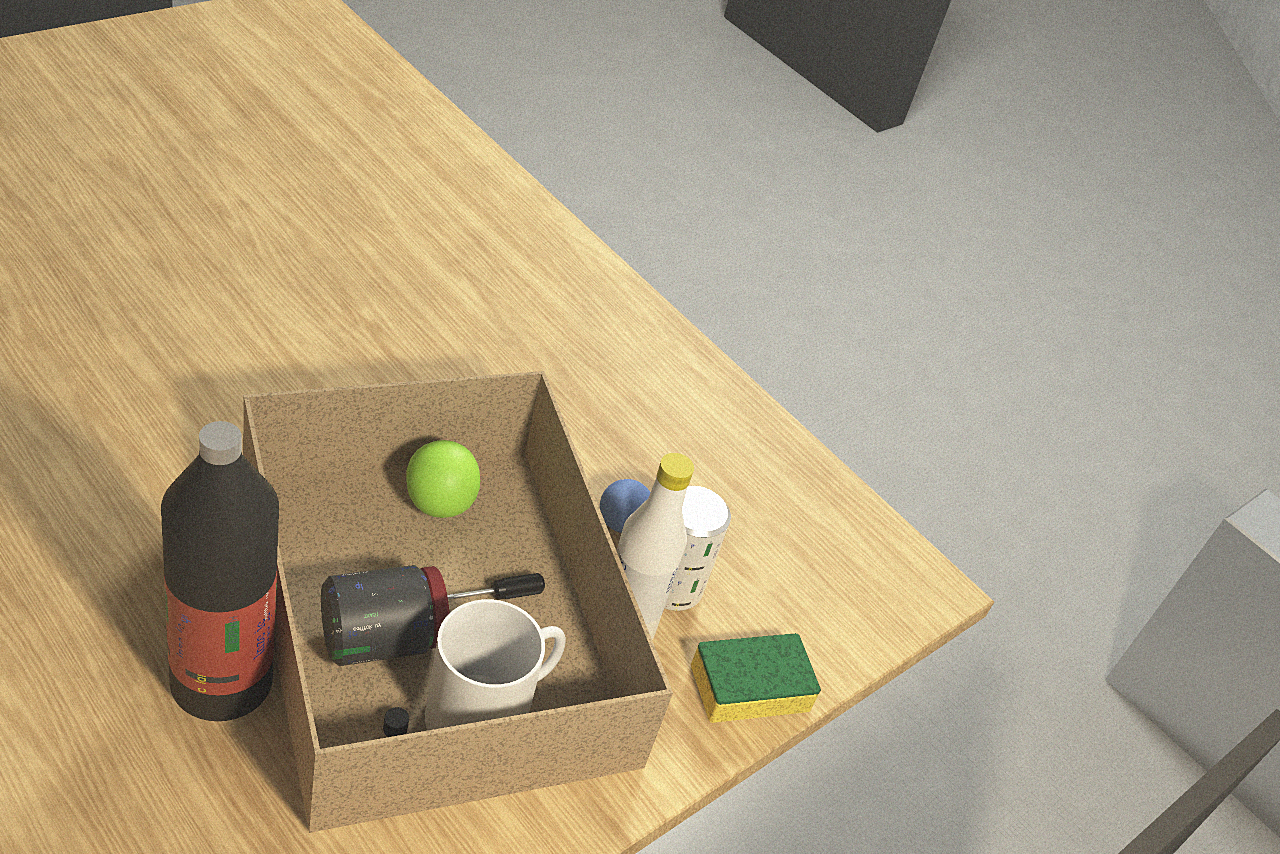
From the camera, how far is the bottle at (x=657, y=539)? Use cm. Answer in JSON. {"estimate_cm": 126}
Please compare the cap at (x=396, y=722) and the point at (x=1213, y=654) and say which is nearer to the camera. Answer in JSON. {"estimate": "cap at (x=396, y=722)"}
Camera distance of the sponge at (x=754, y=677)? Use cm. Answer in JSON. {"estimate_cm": 132}
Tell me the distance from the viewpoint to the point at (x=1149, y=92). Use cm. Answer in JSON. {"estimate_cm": 421}
